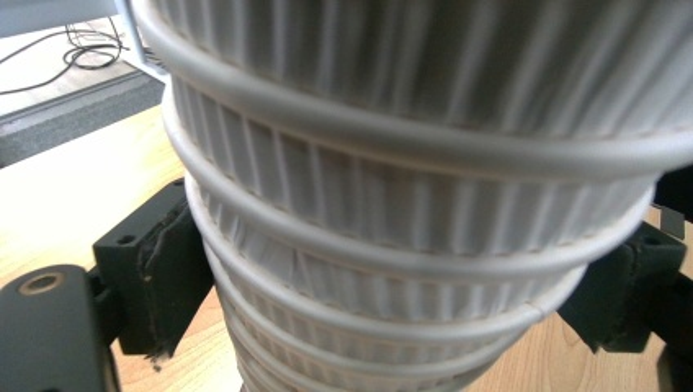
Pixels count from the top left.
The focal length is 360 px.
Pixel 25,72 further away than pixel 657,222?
yes
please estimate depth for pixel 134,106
Somewhere near 1.47 metres.
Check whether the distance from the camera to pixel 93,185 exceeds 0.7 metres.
no
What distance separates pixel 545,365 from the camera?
Around 0.26 metres.
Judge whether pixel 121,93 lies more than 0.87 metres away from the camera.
yes
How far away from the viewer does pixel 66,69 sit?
I'd say 1.58 metres.
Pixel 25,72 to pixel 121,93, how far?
roughly 0.43 metres
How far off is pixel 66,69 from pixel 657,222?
Somewhere around 2.09 metres.
